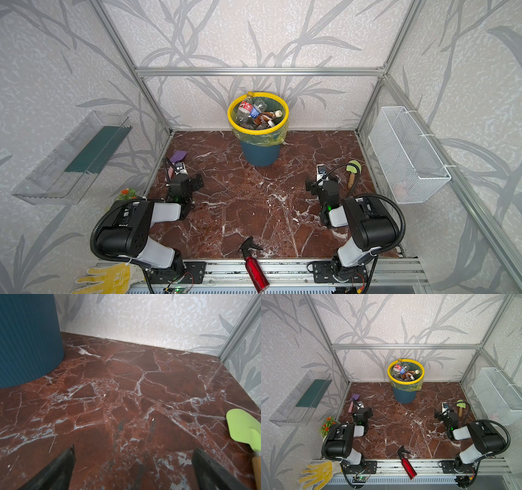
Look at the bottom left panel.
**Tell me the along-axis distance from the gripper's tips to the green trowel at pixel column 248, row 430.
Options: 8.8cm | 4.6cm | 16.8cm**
8.8cm

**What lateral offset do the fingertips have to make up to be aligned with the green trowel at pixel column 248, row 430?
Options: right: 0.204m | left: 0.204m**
right: 0.204m

